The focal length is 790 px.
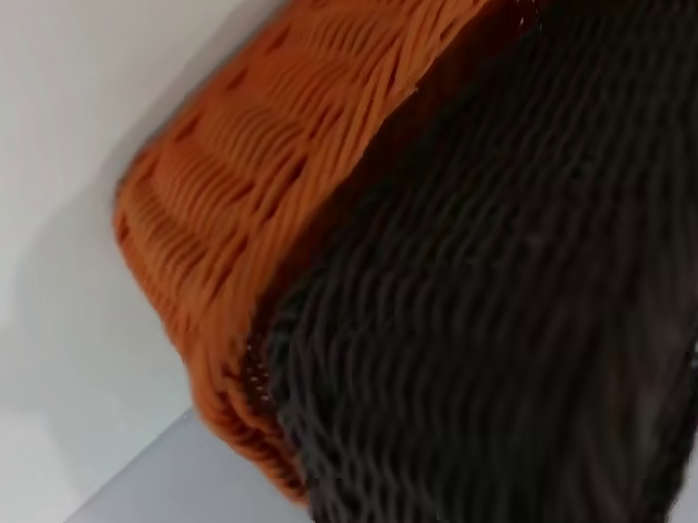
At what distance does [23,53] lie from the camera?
9.07 inches

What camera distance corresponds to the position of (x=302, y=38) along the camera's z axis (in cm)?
26.9

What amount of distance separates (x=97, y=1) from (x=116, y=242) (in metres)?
0.09

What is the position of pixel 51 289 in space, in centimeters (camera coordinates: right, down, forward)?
(-10.9, 1.0, 29.7)

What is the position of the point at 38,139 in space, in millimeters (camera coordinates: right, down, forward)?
(-97, -38, 252)

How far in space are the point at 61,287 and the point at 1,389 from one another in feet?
0.16

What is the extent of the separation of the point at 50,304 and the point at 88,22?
0.368ft

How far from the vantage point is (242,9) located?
28.4 cm

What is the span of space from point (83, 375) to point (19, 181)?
115 millimetres

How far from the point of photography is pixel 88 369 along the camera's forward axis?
0.34 m

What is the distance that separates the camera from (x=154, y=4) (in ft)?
0.83

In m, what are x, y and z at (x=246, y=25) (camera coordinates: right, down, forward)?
(-0.037, -0.086, 0.289)

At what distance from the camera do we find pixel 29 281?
0.29m

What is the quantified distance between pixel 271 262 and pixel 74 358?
0.16 m

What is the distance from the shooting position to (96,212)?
0.29 m

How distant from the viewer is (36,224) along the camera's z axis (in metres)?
0.27

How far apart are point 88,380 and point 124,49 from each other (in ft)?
0.52

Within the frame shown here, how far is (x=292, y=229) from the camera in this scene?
0.21m
